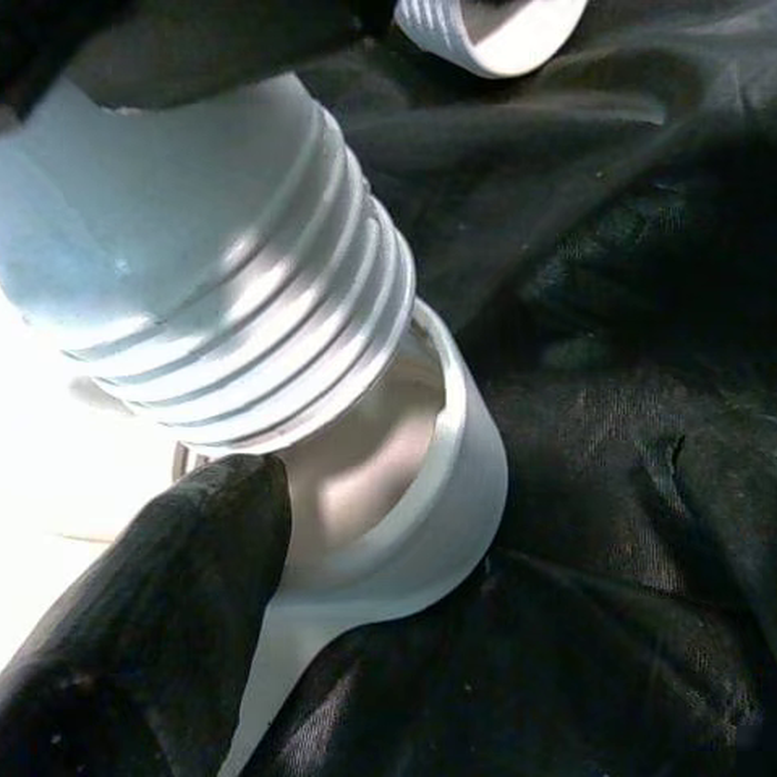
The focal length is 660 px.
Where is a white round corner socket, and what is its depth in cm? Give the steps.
Position in the image: (492, 39)
Edges: (411, 39), (567, 39)
Apparent span = 567 - 411 = 156 px
Physical span: about 4.4 cm
Distance = focal length * physical span / apparent span = 660 * 4.4 / 156 = 18.6 cm
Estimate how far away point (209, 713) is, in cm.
6.9
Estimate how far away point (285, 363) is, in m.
0.075
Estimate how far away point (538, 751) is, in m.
0.101
